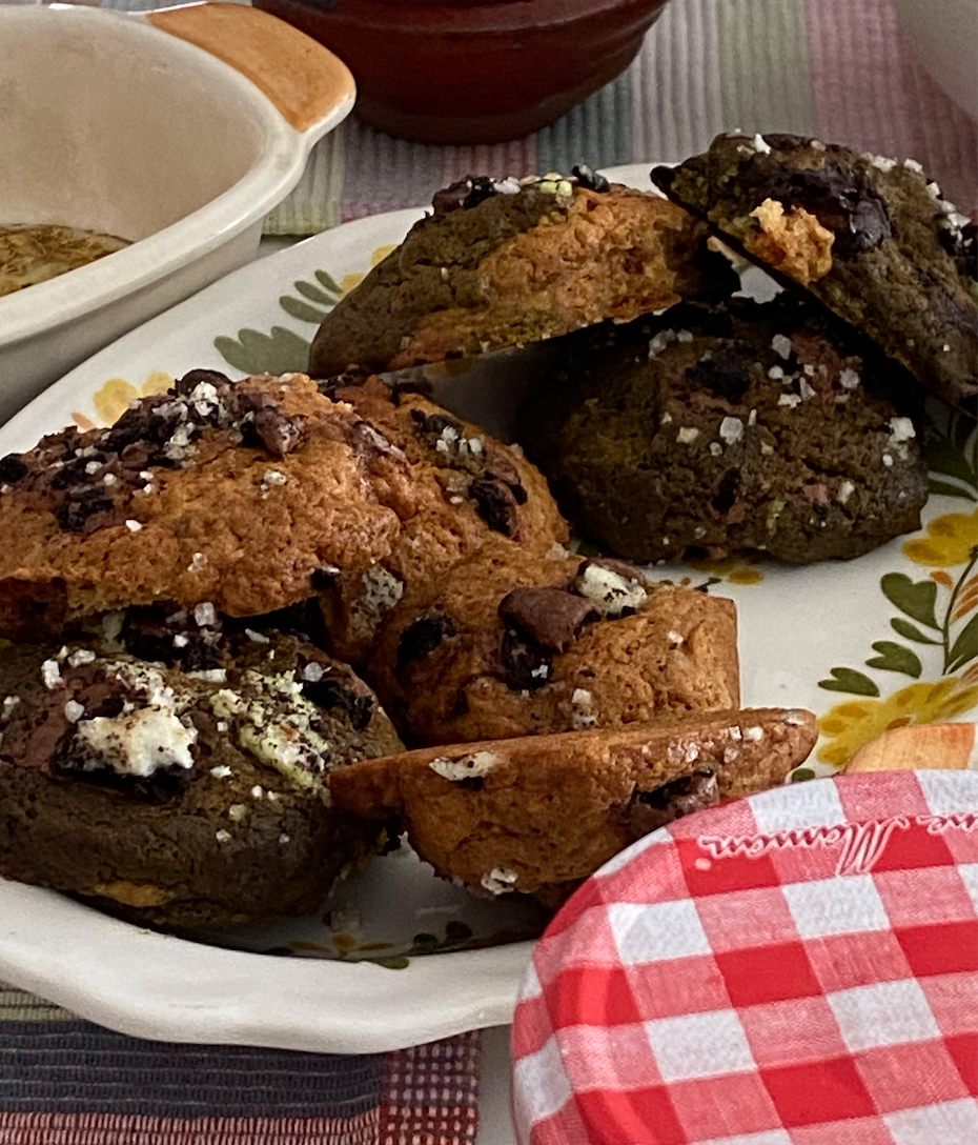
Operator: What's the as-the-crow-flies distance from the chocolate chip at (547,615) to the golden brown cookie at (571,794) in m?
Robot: Roughly 0.046 metres.
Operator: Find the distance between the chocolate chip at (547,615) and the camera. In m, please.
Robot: Roughly 0.354 metres.
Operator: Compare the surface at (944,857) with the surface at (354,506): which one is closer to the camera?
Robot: The surface at (944,857), I think.
